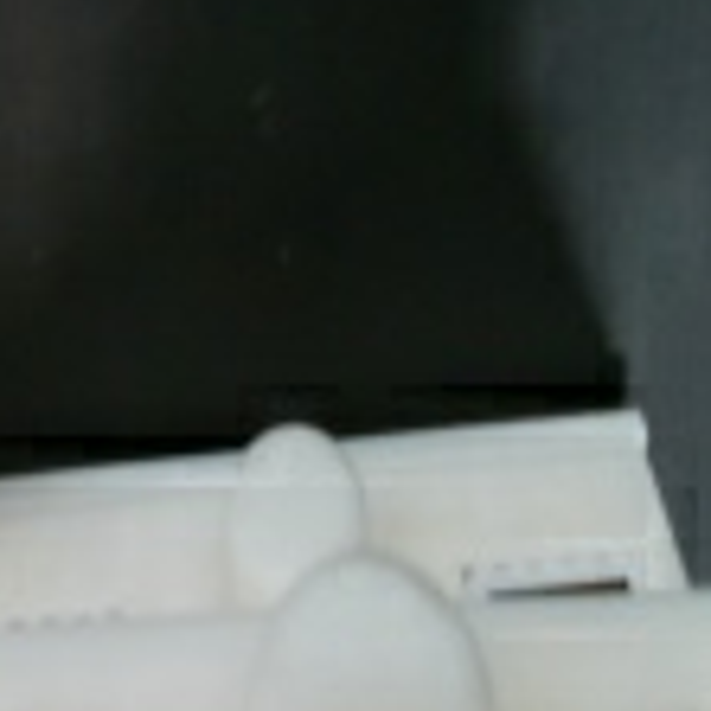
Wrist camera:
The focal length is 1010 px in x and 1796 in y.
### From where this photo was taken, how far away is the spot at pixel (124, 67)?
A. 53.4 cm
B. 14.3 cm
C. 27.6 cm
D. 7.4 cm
B

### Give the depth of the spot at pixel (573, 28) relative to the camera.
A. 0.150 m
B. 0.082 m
A

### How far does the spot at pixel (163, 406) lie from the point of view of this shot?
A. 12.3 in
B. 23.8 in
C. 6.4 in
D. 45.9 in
C

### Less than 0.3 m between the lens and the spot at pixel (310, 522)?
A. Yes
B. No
A

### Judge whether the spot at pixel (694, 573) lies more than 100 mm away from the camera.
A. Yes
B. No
A

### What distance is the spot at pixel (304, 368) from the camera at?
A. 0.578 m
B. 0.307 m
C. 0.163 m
C

